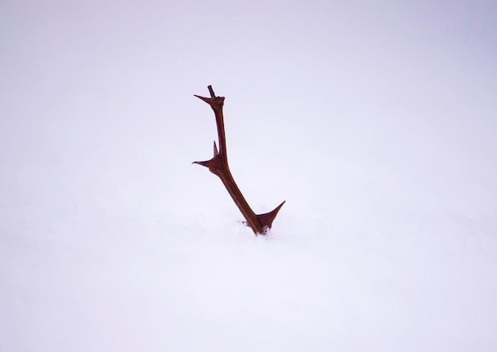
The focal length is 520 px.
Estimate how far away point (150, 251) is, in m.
0.225
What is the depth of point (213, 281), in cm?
21.3
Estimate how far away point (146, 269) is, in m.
0.216
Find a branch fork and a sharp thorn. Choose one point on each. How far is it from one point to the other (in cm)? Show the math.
Branch fork: pixel (226, 176), depth: about 21.1 cm
Sharp thorn: pixel (269, 217), depth: about 23.4 cm
Gap in the image plane: about 2.6 cm
Depth gap = 23.4 - 21.1 = 2.3 cm
Straight-line distance = sqrt(gap in the image plane^2 + depth gap^2) = sqrt(2.6^2 + 2.3^2) = 3.5 cm
